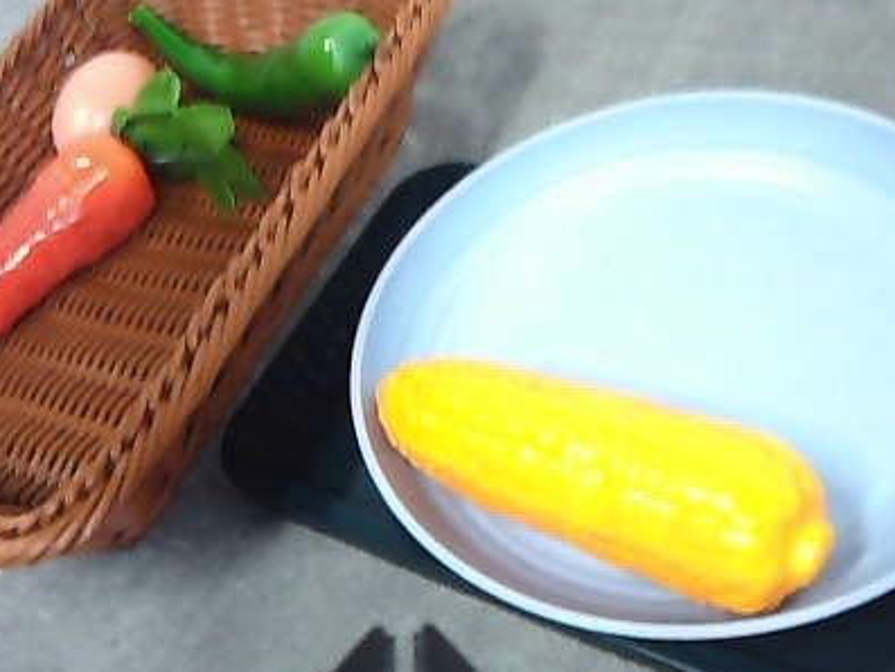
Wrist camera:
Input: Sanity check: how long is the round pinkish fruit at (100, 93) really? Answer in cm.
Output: 5.1
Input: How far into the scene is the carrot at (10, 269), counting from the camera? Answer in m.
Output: 0.385
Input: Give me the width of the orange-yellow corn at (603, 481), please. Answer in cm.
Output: 4.3
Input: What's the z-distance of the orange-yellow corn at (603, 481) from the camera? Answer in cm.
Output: 25.9
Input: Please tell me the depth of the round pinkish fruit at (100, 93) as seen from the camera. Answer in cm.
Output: 41.7
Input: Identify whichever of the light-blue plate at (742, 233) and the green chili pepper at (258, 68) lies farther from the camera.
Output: green chili pepper
